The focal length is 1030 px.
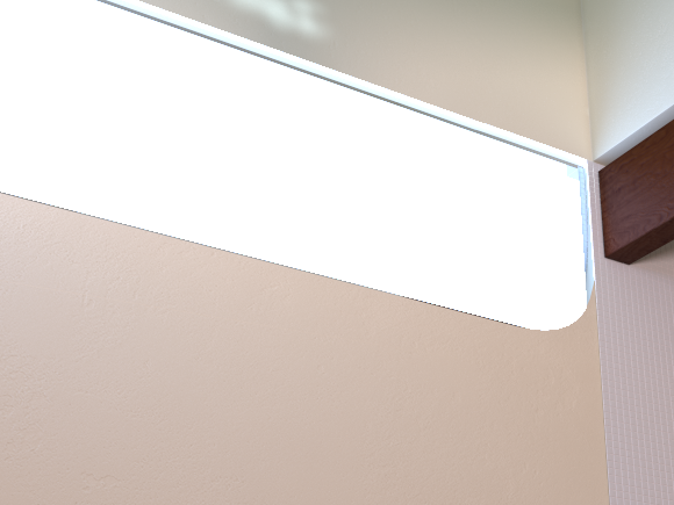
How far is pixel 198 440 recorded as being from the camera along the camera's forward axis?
202cm

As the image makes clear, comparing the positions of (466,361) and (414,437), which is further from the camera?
(466,361)

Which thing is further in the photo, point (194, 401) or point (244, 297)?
point (244, 297)

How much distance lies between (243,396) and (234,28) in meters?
0.97

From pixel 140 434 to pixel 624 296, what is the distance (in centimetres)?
140

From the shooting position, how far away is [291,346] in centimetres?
220

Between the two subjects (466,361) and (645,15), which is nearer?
(466,361)

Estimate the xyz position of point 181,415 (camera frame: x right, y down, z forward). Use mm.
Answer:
(-302, 318, 2025)

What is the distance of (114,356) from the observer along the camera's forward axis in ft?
6.62

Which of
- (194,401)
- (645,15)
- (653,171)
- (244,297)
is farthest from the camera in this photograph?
(645,15)

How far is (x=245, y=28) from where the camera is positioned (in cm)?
259

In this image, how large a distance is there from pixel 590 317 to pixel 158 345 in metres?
1.17

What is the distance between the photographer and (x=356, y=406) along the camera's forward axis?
7.24 ft

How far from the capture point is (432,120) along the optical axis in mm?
2768

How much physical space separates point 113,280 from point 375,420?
0.62 m

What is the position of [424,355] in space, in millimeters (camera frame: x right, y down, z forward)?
(201, 237, 2348)

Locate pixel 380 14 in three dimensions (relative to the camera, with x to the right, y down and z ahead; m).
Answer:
(0.12, -0.65, 2.84)

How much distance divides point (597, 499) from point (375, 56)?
127cm

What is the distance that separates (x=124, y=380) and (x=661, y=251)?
1618 mm

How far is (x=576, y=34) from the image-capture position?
10.5ft

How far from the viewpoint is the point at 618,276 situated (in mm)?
2758

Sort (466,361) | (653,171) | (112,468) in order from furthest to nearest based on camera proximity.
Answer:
(653,171), (466,361), (112,468)

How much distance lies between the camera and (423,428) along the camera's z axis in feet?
7.41
